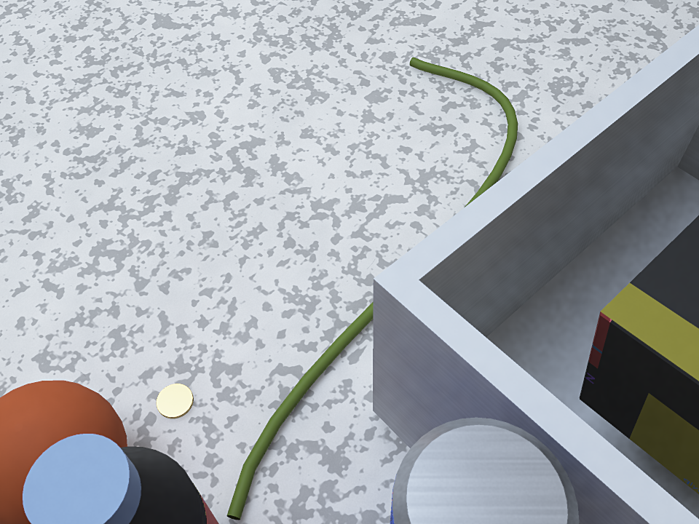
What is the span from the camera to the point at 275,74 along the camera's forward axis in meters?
0.51

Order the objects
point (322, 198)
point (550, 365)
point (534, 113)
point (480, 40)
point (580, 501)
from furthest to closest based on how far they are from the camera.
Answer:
point (480, 40) > point (534, 113) > point (322, 198) > point (550, 365) > point (580, 501)

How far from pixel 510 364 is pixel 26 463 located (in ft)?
0.63

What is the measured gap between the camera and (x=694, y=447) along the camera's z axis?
258 millimetres

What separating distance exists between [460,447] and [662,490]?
0.209ft

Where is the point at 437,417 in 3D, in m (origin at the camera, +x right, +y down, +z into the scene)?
(0.036, 0.064, 0.296)

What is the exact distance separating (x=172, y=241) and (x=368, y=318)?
0.421ft

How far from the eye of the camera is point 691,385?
0.767 feet

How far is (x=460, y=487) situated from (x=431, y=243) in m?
0.10

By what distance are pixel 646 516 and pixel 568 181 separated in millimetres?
149

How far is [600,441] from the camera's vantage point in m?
0.23

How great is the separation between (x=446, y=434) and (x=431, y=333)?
0.05 meters

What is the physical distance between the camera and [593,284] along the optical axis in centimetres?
39.8

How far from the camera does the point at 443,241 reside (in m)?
0.27

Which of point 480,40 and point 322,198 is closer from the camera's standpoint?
point 322,198

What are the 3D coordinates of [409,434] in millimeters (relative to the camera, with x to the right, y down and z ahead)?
(28, 81, 338)

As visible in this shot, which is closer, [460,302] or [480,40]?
[460,302]

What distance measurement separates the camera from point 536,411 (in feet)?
0.76

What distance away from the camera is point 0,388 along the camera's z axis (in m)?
0.37

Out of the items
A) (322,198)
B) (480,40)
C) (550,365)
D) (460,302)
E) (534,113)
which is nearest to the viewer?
(460,302)

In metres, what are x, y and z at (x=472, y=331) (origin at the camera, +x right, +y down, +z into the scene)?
(0.043, 0.024, 0.250)

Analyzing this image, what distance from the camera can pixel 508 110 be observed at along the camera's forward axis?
474 mm

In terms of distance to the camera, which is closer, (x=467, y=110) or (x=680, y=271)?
(x=680, y=271)
